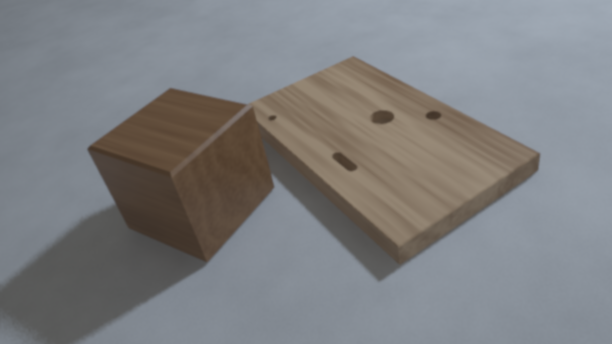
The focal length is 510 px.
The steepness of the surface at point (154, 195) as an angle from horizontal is 90 deg.
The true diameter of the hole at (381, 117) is 13 millimeters.
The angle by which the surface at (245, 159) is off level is 90 deg.
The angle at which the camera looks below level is 39 deg.
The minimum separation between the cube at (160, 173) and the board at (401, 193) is 16 millimeters.
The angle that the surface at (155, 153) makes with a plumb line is 90 deg.
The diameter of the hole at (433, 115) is 8 millimeters.
